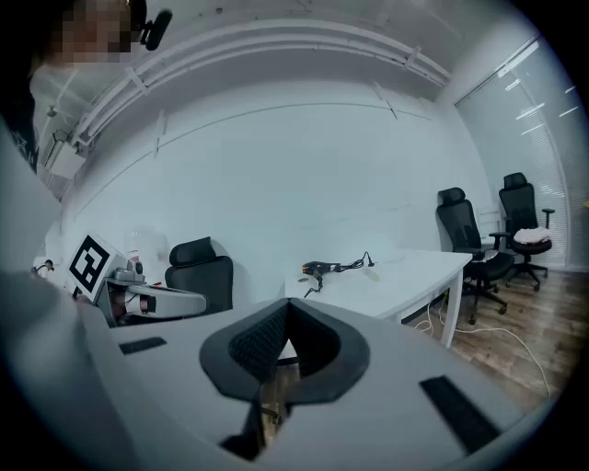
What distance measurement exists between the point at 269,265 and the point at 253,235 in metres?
0.228

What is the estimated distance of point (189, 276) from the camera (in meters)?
0.765

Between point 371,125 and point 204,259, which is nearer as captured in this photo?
point 204,259

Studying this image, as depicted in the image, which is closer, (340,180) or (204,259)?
(204,259)

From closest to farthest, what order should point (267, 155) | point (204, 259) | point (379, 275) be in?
1. point (379, 275)
2. point (204, 259)
3. point (267, 155)

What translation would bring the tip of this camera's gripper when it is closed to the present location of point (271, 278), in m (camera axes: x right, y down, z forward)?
(-0.144, 0.261, 0.818)

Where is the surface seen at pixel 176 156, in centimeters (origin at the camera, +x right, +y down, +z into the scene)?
(-103.0, -66.6, 91.0)

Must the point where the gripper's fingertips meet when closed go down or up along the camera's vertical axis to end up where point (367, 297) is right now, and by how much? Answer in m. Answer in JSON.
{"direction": "down", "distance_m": 0.188}

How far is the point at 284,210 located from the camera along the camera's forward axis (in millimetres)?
944

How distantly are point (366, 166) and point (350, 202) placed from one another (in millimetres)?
368

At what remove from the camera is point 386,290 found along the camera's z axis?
45.3 centimetres

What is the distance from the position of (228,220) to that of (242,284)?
46.4cm

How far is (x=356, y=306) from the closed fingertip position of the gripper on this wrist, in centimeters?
43.1

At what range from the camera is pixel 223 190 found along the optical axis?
92.6cm

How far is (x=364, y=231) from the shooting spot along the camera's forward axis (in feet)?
3.186

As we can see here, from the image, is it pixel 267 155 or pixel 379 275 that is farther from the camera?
pixel 267 155

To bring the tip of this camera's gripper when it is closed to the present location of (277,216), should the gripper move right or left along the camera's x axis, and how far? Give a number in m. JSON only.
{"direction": "left", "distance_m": 0.105}

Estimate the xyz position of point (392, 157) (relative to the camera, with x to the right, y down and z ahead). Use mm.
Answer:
(891, -678, 1013)

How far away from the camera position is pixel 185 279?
75.4 centimetres

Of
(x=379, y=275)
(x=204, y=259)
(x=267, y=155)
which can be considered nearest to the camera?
(x=379, y=275)

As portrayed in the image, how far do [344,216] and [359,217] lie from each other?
0.392 feet

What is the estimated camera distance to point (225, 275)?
799 millimetres

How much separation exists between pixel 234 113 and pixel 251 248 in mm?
1186

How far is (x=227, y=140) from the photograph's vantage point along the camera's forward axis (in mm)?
939

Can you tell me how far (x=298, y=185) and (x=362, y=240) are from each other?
0.615 metres

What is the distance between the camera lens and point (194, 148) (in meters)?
0.921

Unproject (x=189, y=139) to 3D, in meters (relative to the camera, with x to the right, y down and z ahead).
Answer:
(-0.928, -0.828, 0.919)
